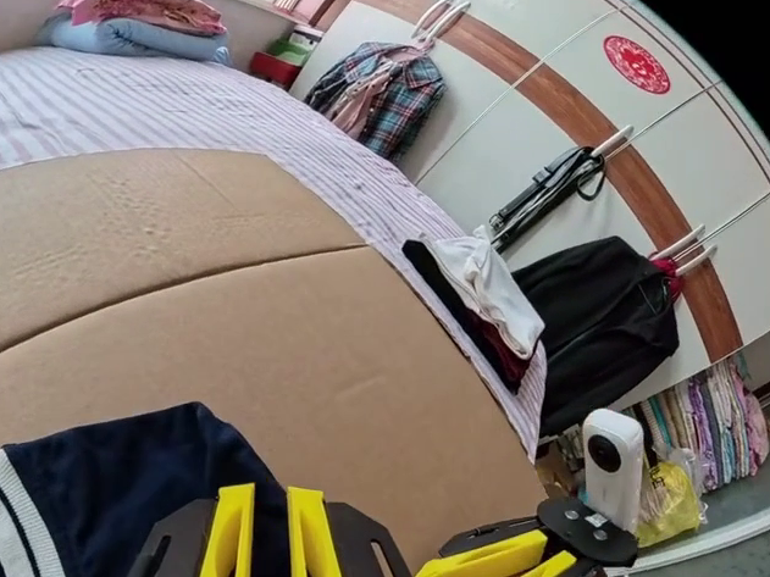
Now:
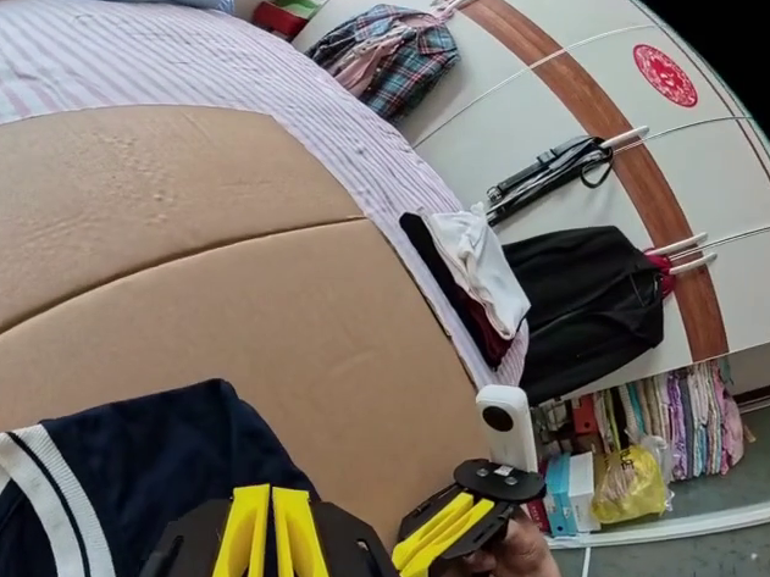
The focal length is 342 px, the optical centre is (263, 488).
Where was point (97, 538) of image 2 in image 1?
[55, 574]
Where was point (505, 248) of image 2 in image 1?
[514, 273]
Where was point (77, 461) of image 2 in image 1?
[37, 489]
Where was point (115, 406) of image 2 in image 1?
[85, 431]
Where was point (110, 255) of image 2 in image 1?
[96, 285]
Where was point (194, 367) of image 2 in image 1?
[181, 391]
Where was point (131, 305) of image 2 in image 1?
[114, 331]
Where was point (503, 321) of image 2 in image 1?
[518, 340]
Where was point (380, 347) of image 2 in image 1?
[391, 370]
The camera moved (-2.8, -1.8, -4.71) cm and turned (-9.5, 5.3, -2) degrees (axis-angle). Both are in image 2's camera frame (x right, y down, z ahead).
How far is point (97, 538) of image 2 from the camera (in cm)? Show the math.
Match in image 1: (55, 574)
Lens distortion: too large to triangulate
Depth by eye ≈ 23.3 cm
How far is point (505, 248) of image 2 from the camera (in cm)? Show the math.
Match in image 1: (514, 273)
Lens distortion: too large to triangulate
Depth by eye ≈ 133.9 cm
